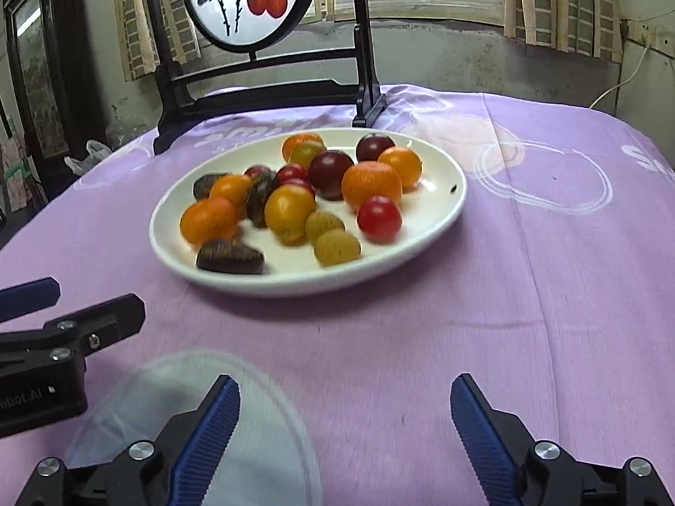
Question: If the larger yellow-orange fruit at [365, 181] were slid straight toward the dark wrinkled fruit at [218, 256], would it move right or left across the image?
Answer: left

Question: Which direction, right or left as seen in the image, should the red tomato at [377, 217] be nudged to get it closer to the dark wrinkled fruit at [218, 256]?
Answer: left

